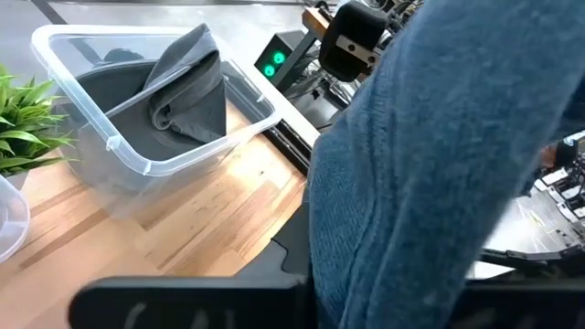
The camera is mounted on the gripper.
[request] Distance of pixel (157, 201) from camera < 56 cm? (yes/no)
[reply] yes
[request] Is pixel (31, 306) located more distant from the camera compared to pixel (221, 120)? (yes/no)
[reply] no
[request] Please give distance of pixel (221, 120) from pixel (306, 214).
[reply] Close to 42.4 cm.
